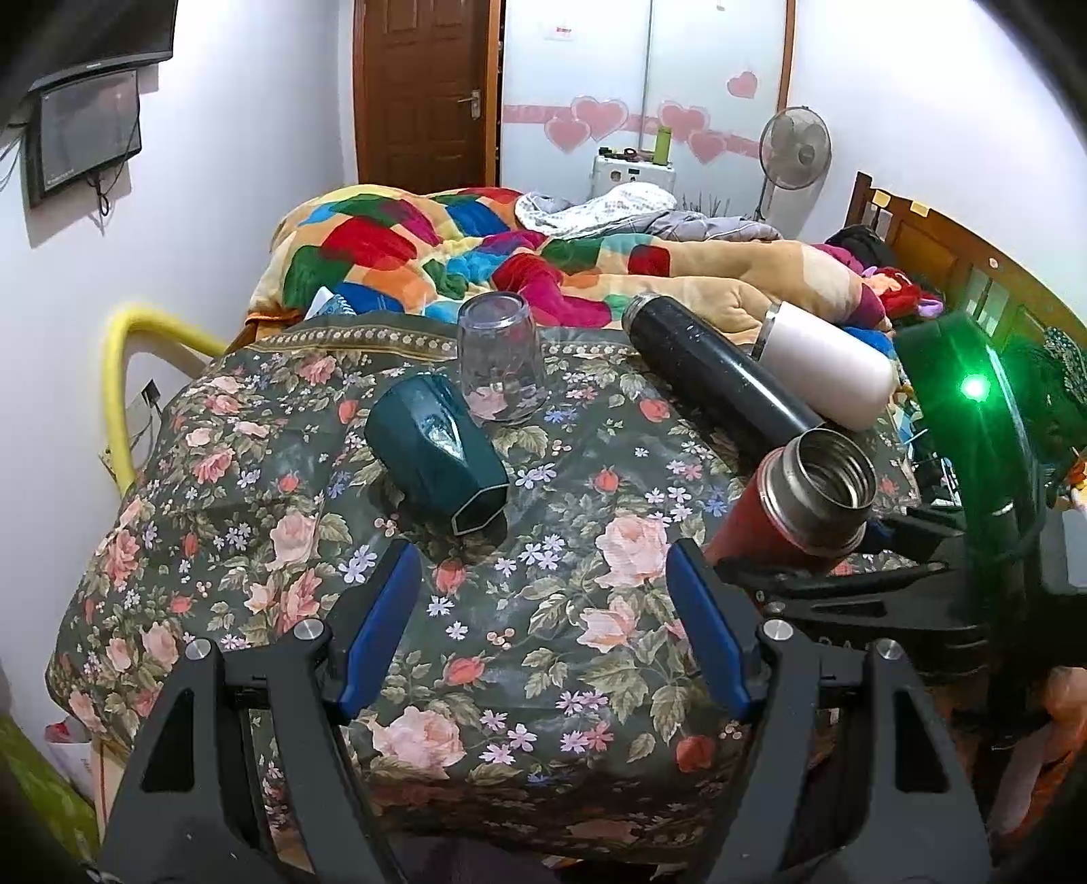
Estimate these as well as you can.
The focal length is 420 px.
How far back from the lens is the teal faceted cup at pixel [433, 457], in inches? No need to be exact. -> 9 inches
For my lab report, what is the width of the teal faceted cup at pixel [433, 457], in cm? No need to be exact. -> 7 centimeters
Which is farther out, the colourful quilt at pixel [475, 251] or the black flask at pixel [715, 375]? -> The colourful quilt
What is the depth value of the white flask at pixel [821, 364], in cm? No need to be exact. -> 30 centimeters
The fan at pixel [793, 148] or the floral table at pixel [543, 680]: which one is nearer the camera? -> The floral table
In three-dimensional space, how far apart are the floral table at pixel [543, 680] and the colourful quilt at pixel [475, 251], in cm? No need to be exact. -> 81 centimeters
